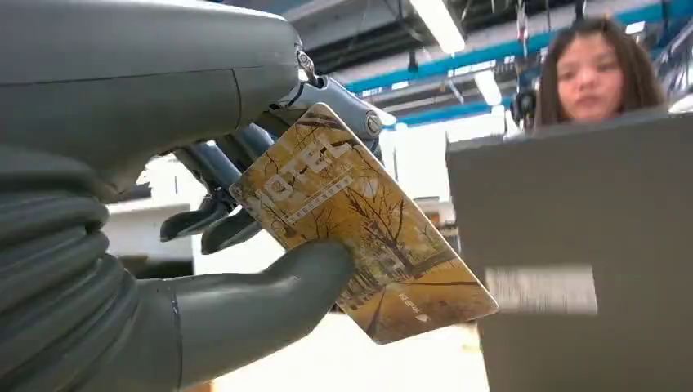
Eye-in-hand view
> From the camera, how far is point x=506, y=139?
~0.250 m
